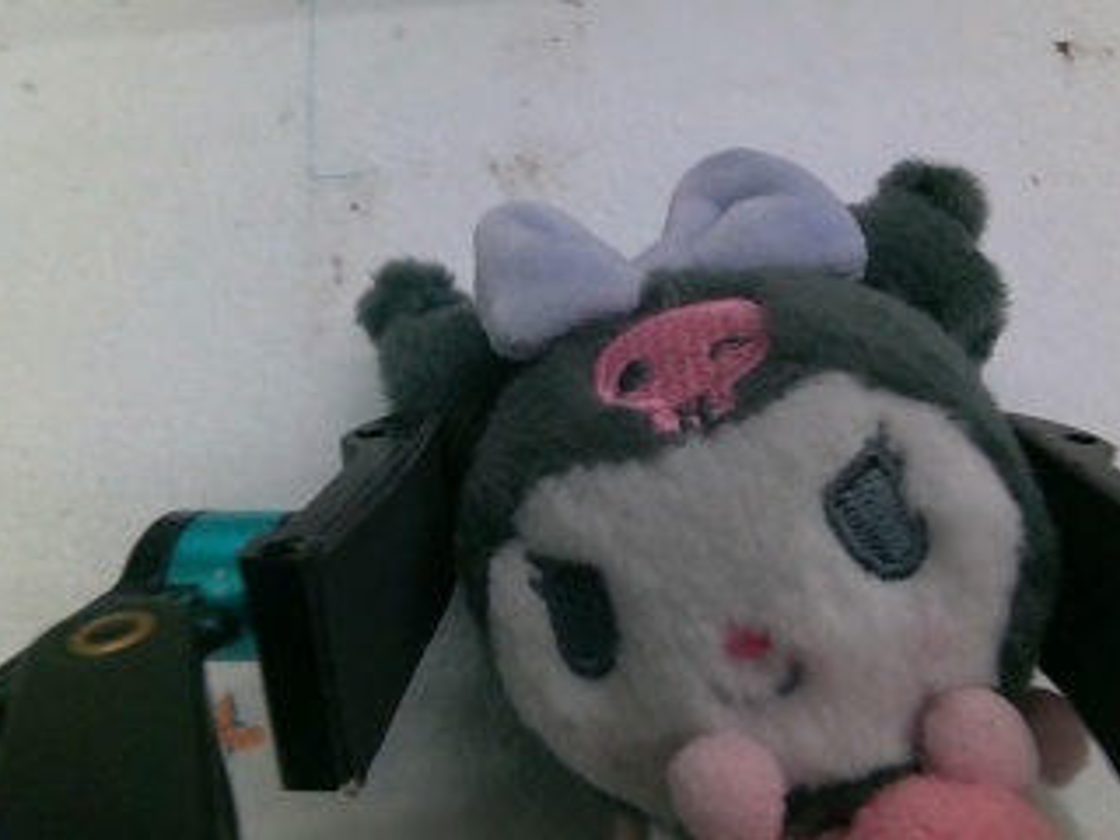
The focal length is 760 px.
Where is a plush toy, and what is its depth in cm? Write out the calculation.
Pixel: (757, 533)
Edges: (462, 577), (1026, 466)
Size in pixels = sqrt((1026 - 462)^2 + (577 - 466)^2) = 575 px
Real size: about 4.9 cm
Distance = focal length * real size / size in pixels = 760 * 4.9 / 575 = 6.5 cm
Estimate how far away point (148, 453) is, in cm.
12.4
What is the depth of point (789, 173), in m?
0.10
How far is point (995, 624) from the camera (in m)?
0.07
